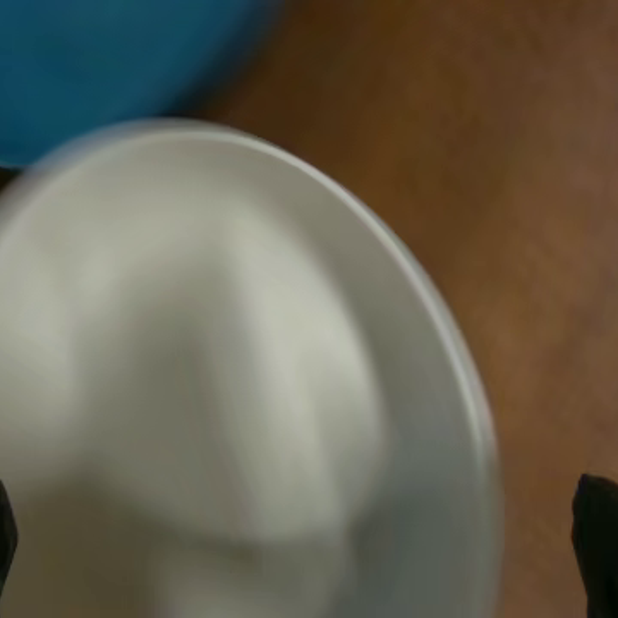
up/down move to align with the blue bowl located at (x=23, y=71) (tool frame)	Up 64 millimeters.
end effector to the blue bowl axial	197 millimeters.
the blue bowl lateral offset from the gripper axis	Left 116 millimeters.
